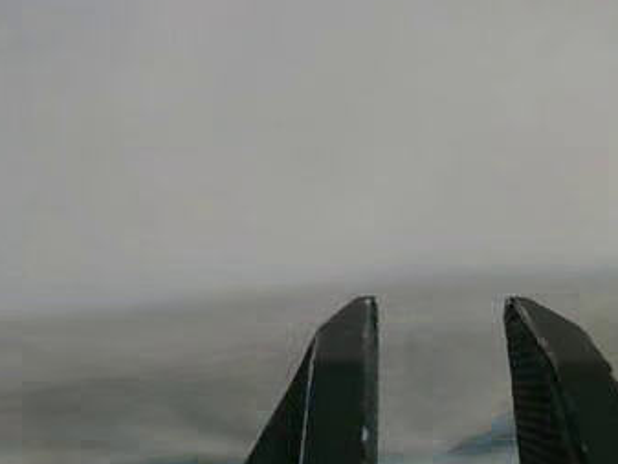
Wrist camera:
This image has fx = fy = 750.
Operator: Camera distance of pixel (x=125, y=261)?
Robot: Around 39.5 cm
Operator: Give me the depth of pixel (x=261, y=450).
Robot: Around 8.0 cm
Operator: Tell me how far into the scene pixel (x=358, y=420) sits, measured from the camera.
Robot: Around 8.0 cm
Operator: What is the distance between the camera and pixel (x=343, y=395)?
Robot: Around 8.3 cm
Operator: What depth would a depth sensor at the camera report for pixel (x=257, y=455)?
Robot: Around 7.9 cm
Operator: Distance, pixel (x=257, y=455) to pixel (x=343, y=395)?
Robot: Around 1.1 cm
